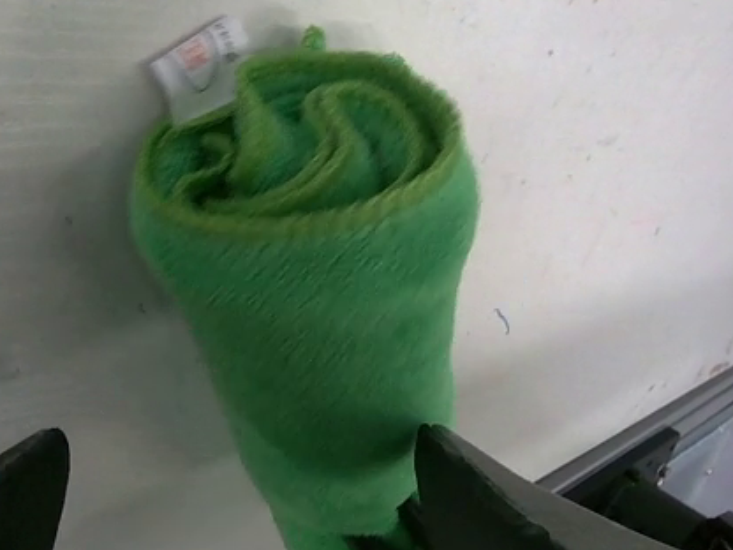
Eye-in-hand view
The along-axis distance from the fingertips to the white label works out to 7 cm.
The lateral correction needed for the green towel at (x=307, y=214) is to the right.
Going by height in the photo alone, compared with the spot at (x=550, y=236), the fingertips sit lower.
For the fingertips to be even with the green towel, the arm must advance 2 cm.
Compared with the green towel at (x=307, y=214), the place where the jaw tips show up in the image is lower.
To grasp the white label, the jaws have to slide left.
